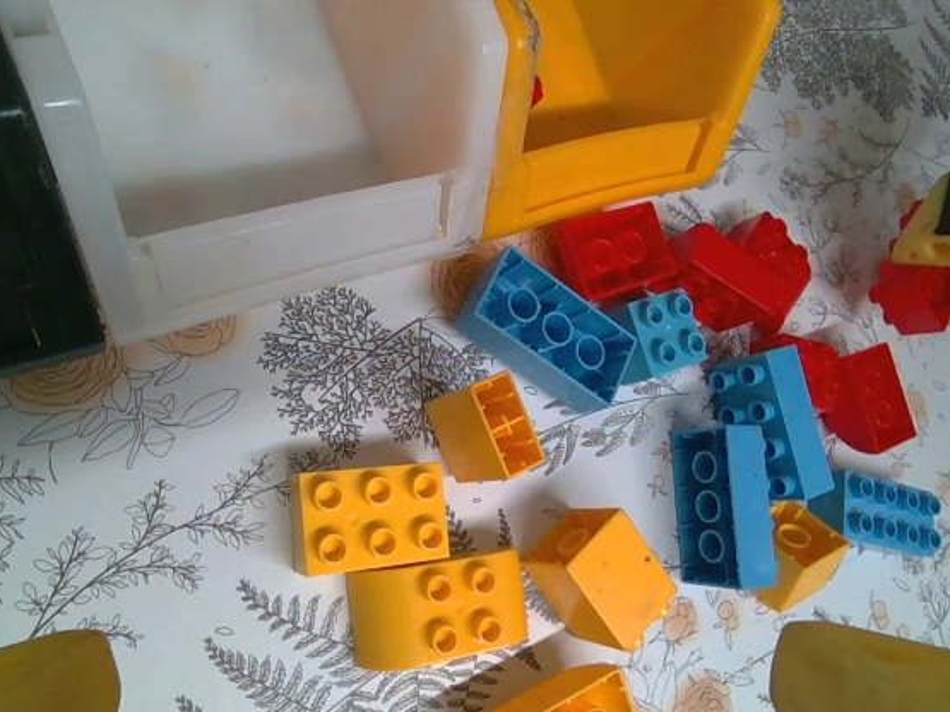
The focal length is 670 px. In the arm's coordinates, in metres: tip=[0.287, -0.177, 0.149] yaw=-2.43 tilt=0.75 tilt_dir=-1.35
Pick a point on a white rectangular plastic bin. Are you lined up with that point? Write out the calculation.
White rectangular plastic bin: at (254, 153)
Going straight down, the gripper lands at: (277, 593)
Error right in the image ≈ -0.015 m
Error up in the image ≈ 0.148 m
Image right, in the arm's axes = (cos(yaw), sin(yaw)) = (cos(-2.43), sin(-2.43)) = (-0.757, -0.653)
Image up, in the arm's axes = (-sin(yaw), cos(yaw)) = (0.653, -0.757)
Move = error right × image right + error up × image up = -0.015 × (-0.757, -0.653) + 0.148 × (0.653, -0.757) = (0.108, -0.102) m
New position = tip + move = (0.287, -0.177) + (0.108, -0.102) = (0.395, -0.279) m
Length of the move = √(0.108² + (-0.102)²) = 0.149 m
Lined up (within 0.02 m)? 0.149 ≥ 0.02, so no
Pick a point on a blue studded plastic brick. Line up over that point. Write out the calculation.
Blue studded plastic brick: at (521, 315)
Going straight down, the gripper lands at: (277, 593)
Error right in the image ≈ 0.083 m
Error up in the image ≈ 0.098 m
Image right, in the arm's axes = (cos(yaw), sin(yaw)) = (cos(-2.43), sin(-2.43)) = (-0.757, -0.653)
Image up, in the arm's axes = (-sin(yaw), cos(yaw)) = (0.653, -0.757)
Move = error right × image right + error up × image up = 0.083 × (-0.757, -0.653) + 0.098 × (0.653, -0.757) = (0.001, -0.128) m
New position = tip + move = (0.287, -0.177) + (0.001, -0.128) = (0.288, -0.305) m
Length of the move = √(0.001² + (-0.128)²) = 0.128 m
Lined up to begin with (within 0.02 m)? 0.128 ≥ 0.02, so no
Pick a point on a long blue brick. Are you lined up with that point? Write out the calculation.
Long blue brick: at (760, 389)
Going straight down, the gripper lands at: (277, 593)
Error right in the image ≈ 0.192 m
Error up in the image ≈ 0.076 m
Image right, in the arm's axes = (cos(yaw), sin(yaw)) = (cos(-2.43), sin(-2.43)) = (-0.757, -0.653)
Image up, in the arm's axes = (-sin(yaw), cos(yaw)) = (0.653, -0.757)
Move = error right × image right + error up × image up = 0.192 × (-0.757, -0.653) + 0.076 × (0.653, -0.757) = (-0.096, -0.183) m
New position = tip + move = (0.287, -0.177) + (-0.096, -0.183) = (0.191, -0.360) m
Length of the move = √((-0.096)² + (-0.183)²) = 0.207 m
Lined up (within 0.02 m)? 0.207 ≥ 0.02, so no
